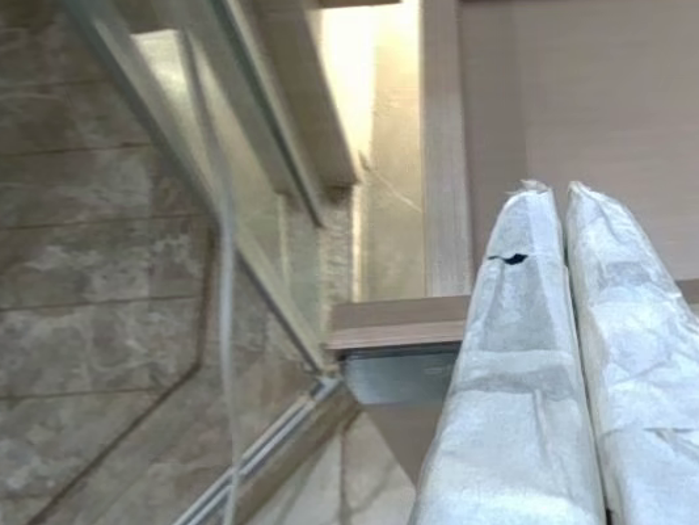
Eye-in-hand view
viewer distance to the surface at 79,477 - 23.8 inches
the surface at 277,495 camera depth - 24.1 inches
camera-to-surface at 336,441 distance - 24.7 inches
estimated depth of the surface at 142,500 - 23.3 inches
